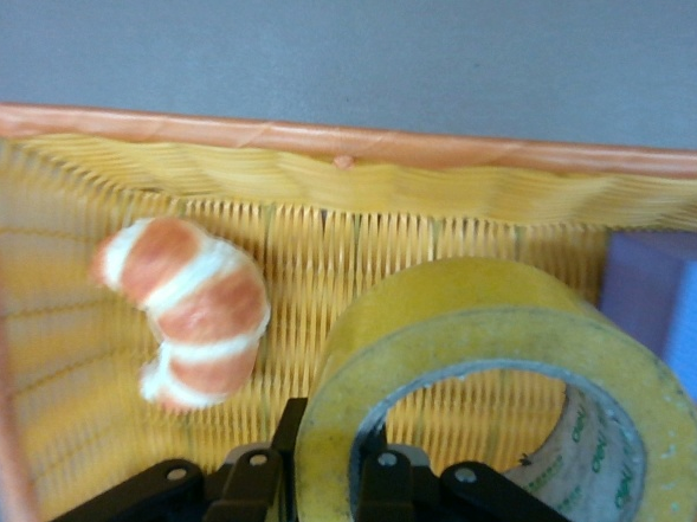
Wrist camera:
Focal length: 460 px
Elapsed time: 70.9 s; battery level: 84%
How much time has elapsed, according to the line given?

The elapsed time is 70.9 s.

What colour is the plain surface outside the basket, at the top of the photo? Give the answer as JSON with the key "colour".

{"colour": "grey"}

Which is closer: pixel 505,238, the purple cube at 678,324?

purple cube at 678,324

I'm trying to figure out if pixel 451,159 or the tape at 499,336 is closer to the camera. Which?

tape at 499,336

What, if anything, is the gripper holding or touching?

One of the gripper's fingers is inside the ring of the tape roll and the other is outside it, so it is at least straddling the roll's wall.

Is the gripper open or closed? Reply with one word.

Open

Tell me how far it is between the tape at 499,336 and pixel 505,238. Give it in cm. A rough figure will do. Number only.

14

